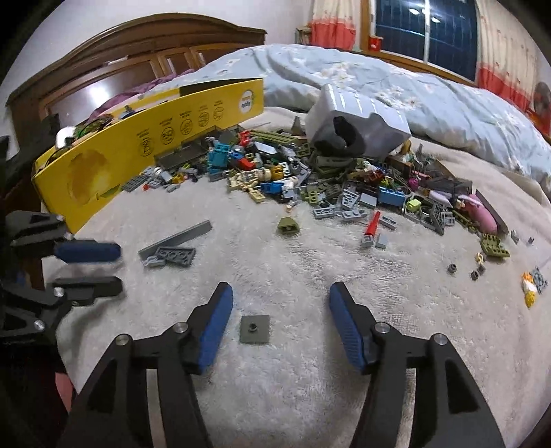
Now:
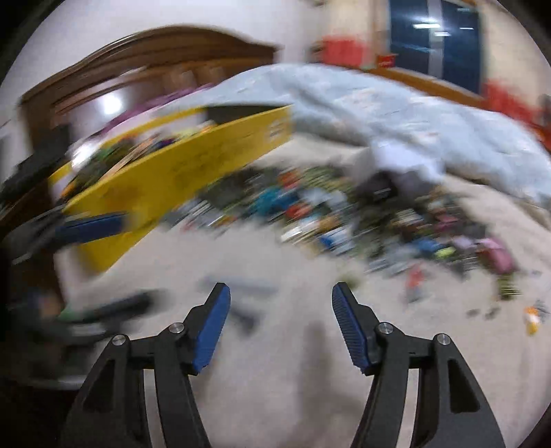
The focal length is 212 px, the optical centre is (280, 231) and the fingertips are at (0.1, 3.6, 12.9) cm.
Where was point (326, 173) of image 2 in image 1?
[288, 133]
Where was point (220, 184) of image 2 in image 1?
[182, 147]
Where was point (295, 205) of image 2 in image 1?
[245, 158]
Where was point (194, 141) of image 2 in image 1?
[159, 108]
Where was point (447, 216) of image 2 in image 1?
[420, 172]
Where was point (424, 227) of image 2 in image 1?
[389, 179]
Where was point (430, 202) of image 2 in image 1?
[399, 157]
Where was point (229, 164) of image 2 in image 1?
[195, 131]
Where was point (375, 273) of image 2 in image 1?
[324, 219]
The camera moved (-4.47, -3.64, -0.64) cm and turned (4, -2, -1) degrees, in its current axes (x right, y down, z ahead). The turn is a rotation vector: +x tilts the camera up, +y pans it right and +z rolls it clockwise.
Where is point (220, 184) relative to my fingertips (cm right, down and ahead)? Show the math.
Same point in image 1: (182, 147)
Lens distortion: too large to triangulate
Depth by eye ≈ 27.3 cm
Right of the camera ≈ -8.0 cm
Down from the camera ≈ -6.3 cm
Offset = (right, down, depth) - fingertips = (-8.0, -6.3, 27.3) - (0.1, 3.6, 12.9) = (-8.1, -9.9, 14.4) cm
If I closed now, would that point be between the fingertips? no
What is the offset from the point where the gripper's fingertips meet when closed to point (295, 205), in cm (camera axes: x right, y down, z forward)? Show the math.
Same point in image 1: (245, 158)
Lens distortion: small
Without the rotation = (245, 158) rotated by (-4, 2, 1) degrees = (254, 174)
Parallax in x = 254 - 295 = -41 px
Pixels from centre = 254 - 280 = -26 px
Depth = (focal length × move right - pixels from centre × move ahead) / parallax = (212 × (-4.47) - (-26) × (-0.64)) / (-41) = (-947.64 - 16.64) / (-41) = -964.28 / (-41) = 23.5 cm
Right of the camera = (x - centre x) × depth / focal length = (295 - 280) × 23.5 / 212 = 1.7 cm
Down from the camera = (y - centre y) × depth / focal length = (205 - 231) × 23.5 / 212 = -2.9 cm
Offset = (right, down, depth) - fingertips = (1.7, -2.9, 23.5) - (0.1, 3.6, 12.9) = (1.6, -6.5, 10.6) cm
If I closed now, would that point be between the fingertips? no
